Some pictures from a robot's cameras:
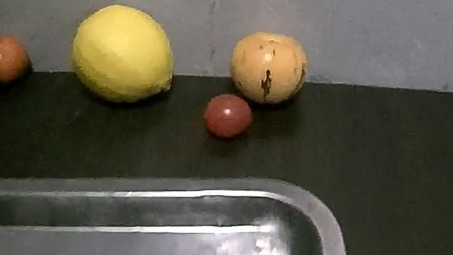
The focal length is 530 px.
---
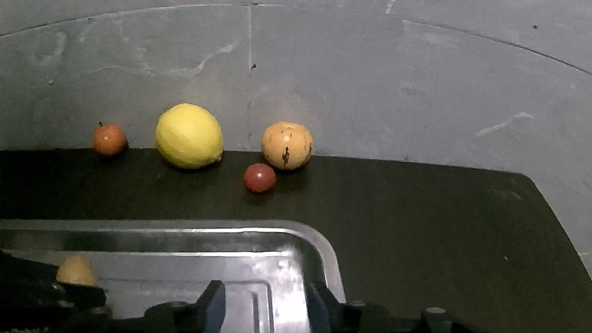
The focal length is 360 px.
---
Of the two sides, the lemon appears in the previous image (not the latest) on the left.
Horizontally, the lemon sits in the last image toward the left.
